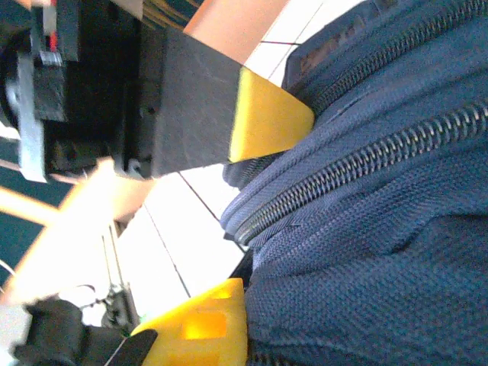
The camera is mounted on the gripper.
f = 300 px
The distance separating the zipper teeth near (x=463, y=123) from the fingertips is three inches.
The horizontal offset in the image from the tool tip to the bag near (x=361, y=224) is one inch to the right.
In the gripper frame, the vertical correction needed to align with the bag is one inch up.
